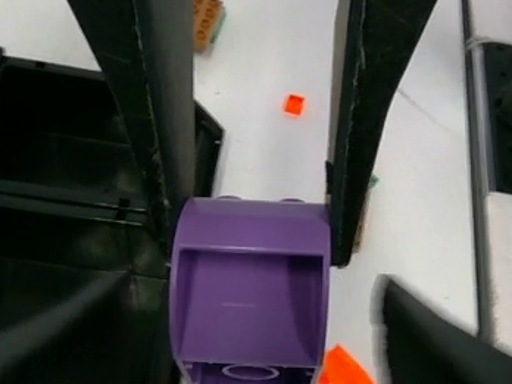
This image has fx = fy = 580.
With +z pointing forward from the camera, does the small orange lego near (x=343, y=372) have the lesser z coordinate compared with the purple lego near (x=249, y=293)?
no
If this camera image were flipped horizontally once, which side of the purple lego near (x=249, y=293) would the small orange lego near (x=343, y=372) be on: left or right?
left
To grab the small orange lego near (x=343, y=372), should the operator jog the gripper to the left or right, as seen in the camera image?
right
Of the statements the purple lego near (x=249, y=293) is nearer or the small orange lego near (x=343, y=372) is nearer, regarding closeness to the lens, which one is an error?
the small orange lego is nearer
